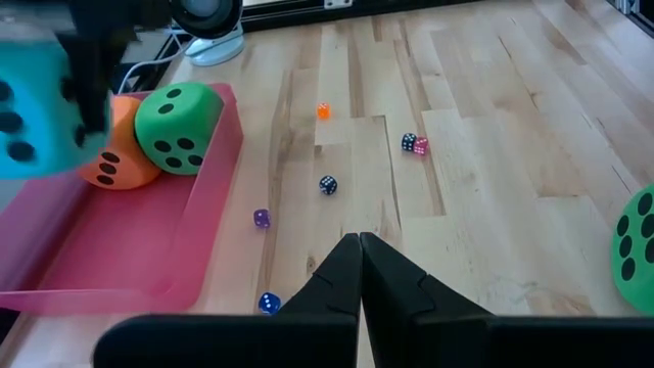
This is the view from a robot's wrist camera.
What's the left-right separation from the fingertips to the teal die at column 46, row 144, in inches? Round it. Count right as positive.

-8

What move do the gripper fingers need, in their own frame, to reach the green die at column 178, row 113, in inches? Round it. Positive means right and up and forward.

[-7, +0, +10]

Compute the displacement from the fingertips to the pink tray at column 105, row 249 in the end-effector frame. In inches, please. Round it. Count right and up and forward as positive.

[-10, -5, +8]

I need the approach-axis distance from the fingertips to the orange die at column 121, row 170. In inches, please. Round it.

10

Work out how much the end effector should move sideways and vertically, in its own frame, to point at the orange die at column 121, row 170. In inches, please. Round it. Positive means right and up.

[-9, -2]

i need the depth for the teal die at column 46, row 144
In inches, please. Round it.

8

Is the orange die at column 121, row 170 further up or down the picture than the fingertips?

up

